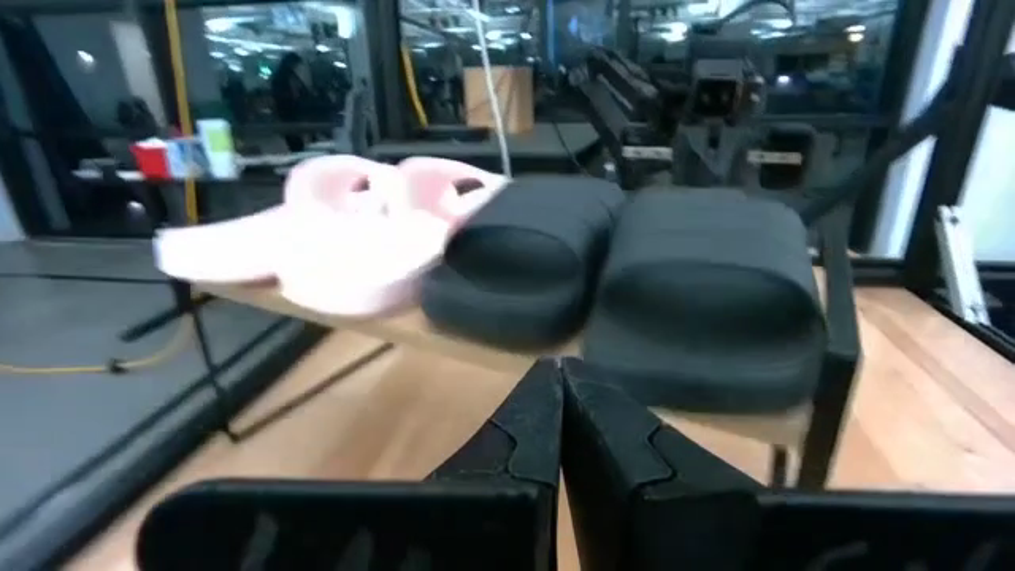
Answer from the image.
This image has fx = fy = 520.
### If a robot misplaced the black slide @ (706, 335) onto the pink slide @ (346, 245)'s location, which direction in the image fixes it, right or left?
right

### If a radar at the camera scanned the scene, which of the black slide @ (706, 335) or the pink slide @ (346, 245) would give the shorter echo delay?
the black slide

### Suppose wrapping paper unrolled sideways across the frame reached the pink slide @ (346, 245) first and the black slide @ (706, 335) second. Which edge, left or right, did it start at?
left

### If this were one lens of a stereo pair, which would show the larger disparity between left and right images: the pink slide @ (346, 245) or the black slide @ (706, 335)?
the black slide

